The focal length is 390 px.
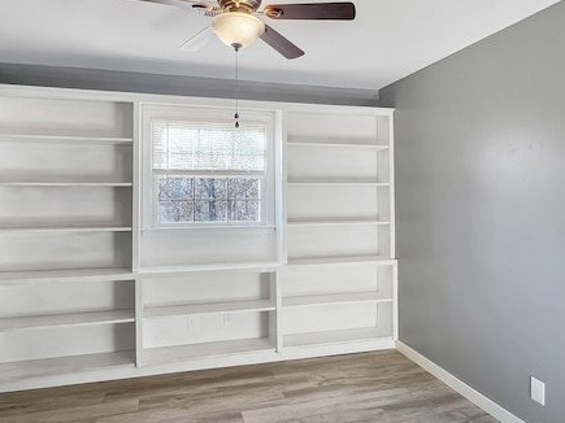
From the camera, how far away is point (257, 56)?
9.55 ft

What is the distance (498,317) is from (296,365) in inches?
64.6

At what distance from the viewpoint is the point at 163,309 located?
3.39 meters

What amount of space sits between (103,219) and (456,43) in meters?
3.06

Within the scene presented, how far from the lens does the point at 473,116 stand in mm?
2736

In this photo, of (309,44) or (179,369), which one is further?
(179,369)

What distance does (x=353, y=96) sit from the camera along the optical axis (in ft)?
12.7

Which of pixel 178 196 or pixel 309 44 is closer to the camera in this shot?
pixel 309 44

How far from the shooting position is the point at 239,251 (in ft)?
11.7

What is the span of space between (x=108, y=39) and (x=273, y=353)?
9.18 ft

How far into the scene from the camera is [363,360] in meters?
3.54

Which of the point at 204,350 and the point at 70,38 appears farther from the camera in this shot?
the point at 204,350

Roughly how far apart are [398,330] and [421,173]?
150cm

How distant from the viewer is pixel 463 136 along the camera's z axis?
2850 mm

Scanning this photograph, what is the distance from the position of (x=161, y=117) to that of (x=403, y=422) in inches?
114

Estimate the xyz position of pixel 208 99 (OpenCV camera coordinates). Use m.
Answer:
(-0.63, -0.96, 3.24)

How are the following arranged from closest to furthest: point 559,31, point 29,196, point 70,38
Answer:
1. point 559,31
2. point 70,38
3. point 29,196

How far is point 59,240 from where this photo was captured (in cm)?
320

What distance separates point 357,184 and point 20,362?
318 cm

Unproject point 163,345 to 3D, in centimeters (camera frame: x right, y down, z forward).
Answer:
(-104, 115, 347)

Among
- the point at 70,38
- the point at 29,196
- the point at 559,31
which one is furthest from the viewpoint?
the point at 29,196

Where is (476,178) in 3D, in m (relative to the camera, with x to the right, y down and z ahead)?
(1.35, -0.24, 2.75)

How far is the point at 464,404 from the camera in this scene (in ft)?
9.29
